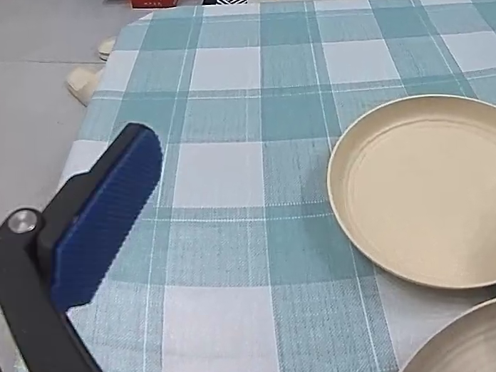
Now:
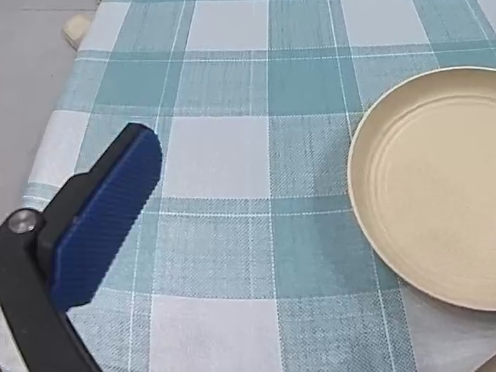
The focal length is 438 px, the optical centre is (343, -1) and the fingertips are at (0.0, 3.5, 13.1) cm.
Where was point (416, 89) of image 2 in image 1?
[387, 114]
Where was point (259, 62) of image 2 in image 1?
[253, 98]
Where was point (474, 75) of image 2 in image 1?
[439, 102]
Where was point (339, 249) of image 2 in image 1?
[324, 245]
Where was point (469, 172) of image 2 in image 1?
[434, 180]
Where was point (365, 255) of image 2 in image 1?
[345, 249]
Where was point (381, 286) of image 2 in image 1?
[359, 273]
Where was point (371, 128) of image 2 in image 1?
[348, 147]
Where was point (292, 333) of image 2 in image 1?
[284, 313]
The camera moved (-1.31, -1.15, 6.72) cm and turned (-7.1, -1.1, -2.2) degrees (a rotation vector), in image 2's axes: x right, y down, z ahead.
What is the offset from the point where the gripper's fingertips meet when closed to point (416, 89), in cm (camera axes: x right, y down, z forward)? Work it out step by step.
Match in image 1: (387, 114)
Lens distortion: too large to triangulate
Depth ≈ 33.0 cm
Right of the camera ≈ 5.6 cm
Down from the camera ≈ 7.0 cm
From the fingertips = (right, down, depth) − fingertips = (5.6, 7.0, 33.0) − (0.0, 3.5, 13.1) = (5.6, 3.5, 19.9) cm
Between the fingers? no
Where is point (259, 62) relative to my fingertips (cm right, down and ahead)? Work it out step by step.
Match in image 1: (253, 98)
Lens distortion: too large to triangulate
Depth ≈ 37.4 cm
Right of the camera ≈ -7.4 cm
Down from the camera ≈ 5.5 cm
From the fingertips = (right, down, depth) − fingertips = (-7.4, 5.5, 37.4) − (0.0, 3.5, 13.1) = (-7.4, 2.0, 24.3) cm
Between the fingers? no
